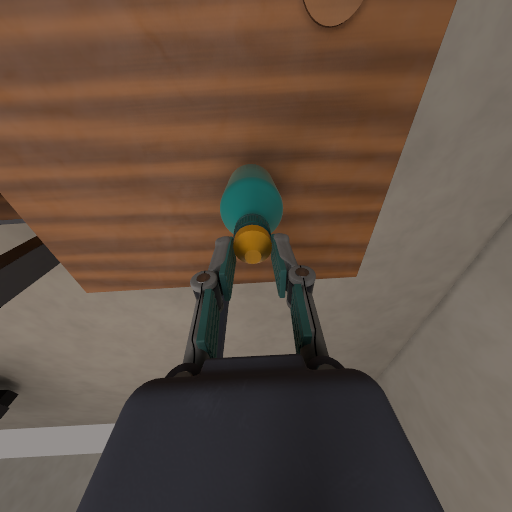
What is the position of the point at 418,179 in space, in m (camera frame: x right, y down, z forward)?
(0.899, -0.423, 1.016)

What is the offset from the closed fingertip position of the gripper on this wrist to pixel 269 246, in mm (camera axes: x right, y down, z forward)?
(12, -9, 2)

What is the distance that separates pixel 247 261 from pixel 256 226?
0.092ft

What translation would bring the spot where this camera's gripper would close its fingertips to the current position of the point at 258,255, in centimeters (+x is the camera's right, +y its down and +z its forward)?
(0.4, -0.3, -0.6)

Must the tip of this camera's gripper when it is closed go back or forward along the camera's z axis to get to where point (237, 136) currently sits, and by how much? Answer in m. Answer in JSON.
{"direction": "forward", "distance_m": 0.117}

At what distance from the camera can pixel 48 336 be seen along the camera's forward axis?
1.781 m

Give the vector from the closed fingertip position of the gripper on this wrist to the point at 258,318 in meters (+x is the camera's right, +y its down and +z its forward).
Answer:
(0.025, 0.581, 1.579)

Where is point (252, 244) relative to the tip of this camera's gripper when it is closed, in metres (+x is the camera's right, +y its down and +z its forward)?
(0.000, -0.010, -0.006)

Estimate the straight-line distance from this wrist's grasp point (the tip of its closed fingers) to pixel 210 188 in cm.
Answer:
20.4

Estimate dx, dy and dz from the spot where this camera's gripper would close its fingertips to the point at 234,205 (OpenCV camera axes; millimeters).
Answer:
(-19, -52, 44)

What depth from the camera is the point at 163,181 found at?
0.285 metres

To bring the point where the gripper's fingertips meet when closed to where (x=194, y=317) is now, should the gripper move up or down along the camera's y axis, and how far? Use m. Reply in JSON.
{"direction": "down", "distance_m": 0.028}

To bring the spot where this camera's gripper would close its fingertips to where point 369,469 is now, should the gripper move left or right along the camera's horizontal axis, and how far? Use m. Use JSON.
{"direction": "right", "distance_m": 0.024}

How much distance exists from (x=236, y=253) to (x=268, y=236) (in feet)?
0.091

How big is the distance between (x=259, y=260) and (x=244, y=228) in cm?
2.7

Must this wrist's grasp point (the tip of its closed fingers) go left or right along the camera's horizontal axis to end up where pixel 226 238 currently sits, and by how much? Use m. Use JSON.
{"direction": "left", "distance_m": 0.020}

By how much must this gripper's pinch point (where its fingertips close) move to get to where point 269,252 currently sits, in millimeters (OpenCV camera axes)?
(12, -5, 5)

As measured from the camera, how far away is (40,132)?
0.801 ft

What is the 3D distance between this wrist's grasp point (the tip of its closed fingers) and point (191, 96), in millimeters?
233

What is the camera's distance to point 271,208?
0.602ft
